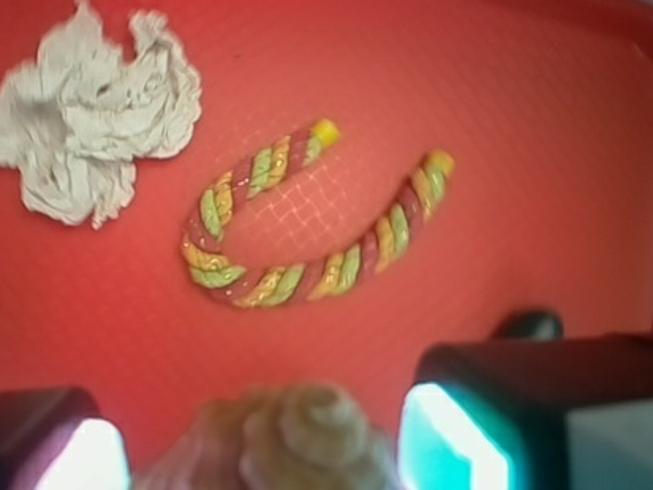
pixel [70, 361] depth: 9.0 inches.
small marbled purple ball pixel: Not in view.
red tray position in the image: [543, 97]
